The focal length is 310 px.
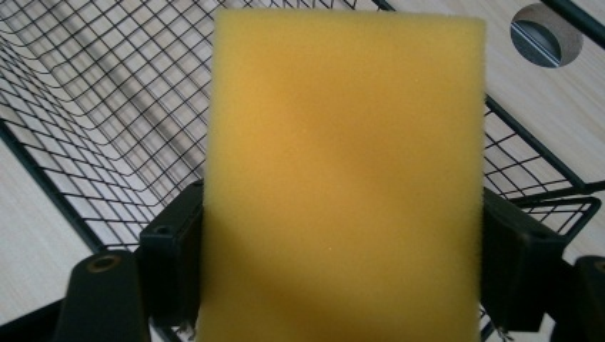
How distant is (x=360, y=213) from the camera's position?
0.071 metres

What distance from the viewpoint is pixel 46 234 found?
186mm

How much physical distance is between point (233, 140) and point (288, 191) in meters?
0.017

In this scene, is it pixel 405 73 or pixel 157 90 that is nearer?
pixel 405 73

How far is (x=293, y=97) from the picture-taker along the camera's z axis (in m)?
0.070

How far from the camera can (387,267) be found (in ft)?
0.233

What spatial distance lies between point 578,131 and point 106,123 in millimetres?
308

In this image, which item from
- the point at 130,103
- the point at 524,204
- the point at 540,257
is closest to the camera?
the point at 540,257

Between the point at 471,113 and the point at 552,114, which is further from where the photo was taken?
the point at 552,114

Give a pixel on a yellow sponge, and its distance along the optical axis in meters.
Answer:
(343, 177), 0.070 meters

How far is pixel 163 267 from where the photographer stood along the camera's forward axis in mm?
64

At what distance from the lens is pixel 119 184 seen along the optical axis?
0.184m

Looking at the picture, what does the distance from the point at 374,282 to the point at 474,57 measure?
56 mm

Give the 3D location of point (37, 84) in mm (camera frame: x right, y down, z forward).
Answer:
(-172, -56, 201)

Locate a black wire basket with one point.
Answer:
(79, 107)

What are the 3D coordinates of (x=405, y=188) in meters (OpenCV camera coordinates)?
(0.024, 0.004, 0.071)

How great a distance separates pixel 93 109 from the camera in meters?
0.202

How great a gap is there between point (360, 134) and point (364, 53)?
0.060 feet

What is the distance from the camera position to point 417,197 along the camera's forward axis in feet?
0.233
